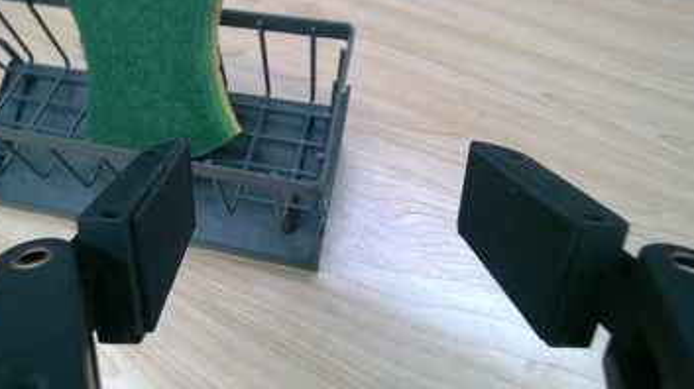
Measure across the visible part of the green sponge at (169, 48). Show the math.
Real size ≈ 6.5 cm
Opposite edges: (85, 55), (216, 45)
Apparent size = √((216 - 85)² + (55 - 45)²) = 131 px
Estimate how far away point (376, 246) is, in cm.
25.5
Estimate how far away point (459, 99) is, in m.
0.312
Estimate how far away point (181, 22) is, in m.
0.193
